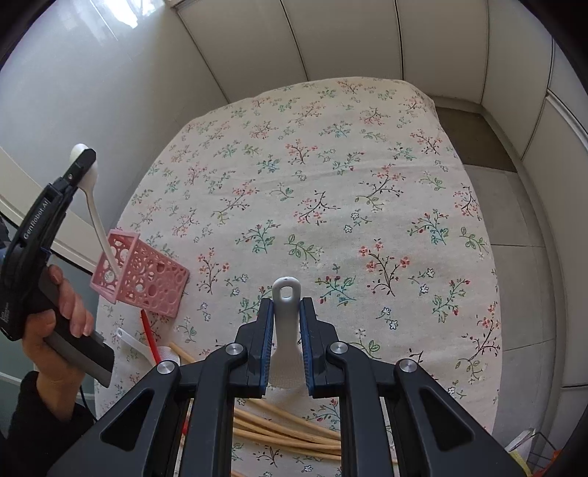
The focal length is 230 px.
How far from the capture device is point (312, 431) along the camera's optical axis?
0.533ft

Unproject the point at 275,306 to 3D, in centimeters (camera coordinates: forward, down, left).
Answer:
(11.5, 3.1, 0.6)

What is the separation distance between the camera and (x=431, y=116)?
0.287 meters

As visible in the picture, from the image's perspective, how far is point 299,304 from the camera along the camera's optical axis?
116 mm

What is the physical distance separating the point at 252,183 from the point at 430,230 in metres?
0.250

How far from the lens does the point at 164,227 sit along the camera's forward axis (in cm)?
33.8

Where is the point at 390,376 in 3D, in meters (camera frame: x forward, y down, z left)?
(0.061, 0.043, -0.035)

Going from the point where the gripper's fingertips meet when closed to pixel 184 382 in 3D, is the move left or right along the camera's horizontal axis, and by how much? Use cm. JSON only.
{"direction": "left", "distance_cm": 3.5}

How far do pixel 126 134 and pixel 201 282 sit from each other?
0.542 metres

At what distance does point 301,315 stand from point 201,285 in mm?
198

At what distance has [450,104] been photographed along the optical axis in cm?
66.3

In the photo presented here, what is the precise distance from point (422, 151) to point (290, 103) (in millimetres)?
280

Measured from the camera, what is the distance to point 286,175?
1.017 feet

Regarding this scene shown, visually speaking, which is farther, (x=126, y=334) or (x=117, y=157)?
(x=117, y=157)

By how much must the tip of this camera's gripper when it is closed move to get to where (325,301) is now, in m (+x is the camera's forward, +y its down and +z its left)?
(0.088, 0.016, -0.036)

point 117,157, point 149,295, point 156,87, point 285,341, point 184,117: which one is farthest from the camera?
point 184,117

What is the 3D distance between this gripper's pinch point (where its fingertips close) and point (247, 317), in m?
0.118

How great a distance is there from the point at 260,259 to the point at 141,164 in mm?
553

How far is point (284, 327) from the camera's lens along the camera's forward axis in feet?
0.388

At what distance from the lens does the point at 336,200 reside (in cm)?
26.7

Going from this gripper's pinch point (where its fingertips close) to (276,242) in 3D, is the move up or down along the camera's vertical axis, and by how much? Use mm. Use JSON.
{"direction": "up", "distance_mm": 43}

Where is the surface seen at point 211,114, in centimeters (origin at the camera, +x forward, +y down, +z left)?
(47.8, -34.0, 19.3)

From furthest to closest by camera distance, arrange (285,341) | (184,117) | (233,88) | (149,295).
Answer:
(233,88) → (184,117) → (149,295) → (285,341)

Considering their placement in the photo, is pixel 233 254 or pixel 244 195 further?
pixel 244 195

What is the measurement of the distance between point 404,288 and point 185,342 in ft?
0.838

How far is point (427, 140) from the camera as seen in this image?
262mm

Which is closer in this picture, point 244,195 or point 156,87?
point 244,195
